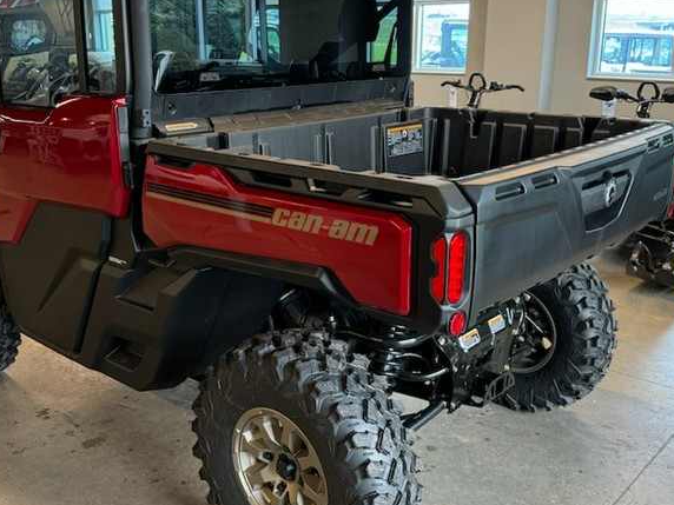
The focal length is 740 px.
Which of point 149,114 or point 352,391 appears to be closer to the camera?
point 352,391

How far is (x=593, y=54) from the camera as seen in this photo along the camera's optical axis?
9496mm

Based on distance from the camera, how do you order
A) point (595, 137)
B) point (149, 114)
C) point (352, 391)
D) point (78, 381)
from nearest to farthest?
point (352, 391) < point (149, 114) < point (595, 137) < point (78, 381)

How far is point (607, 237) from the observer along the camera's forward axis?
2436 millimetres

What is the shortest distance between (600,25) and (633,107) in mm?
1312

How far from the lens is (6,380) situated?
12.3ft

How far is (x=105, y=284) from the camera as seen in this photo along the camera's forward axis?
2.72 metres

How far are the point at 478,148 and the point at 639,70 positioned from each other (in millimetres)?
6988

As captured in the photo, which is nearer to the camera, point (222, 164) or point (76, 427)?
point (222, 164)

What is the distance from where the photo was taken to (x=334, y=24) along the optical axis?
327 cm

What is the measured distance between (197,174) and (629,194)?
1453mm

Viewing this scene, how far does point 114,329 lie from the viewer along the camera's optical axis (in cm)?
271

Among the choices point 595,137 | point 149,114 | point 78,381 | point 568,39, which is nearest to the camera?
point 149,114

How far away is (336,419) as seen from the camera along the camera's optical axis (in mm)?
2048

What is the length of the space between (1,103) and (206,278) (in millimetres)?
1363

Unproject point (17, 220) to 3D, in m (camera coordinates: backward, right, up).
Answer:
(-3.08, -1.35, 0.13)

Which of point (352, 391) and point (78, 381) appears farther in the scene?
point (78, 381)

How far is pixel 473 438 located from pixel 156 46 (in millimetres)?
2048

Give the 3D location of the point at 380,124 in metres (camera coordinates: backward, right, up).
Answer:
(-3.24, 0.19, 0.57)

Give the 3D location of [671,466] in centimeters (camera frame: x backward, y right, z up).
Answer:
(-299, 134, -86)

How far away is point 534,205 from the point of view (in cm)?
200

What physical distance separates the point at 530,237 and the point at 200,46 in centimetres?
144

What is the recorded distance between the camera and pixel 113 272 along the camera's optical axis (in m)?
2.70
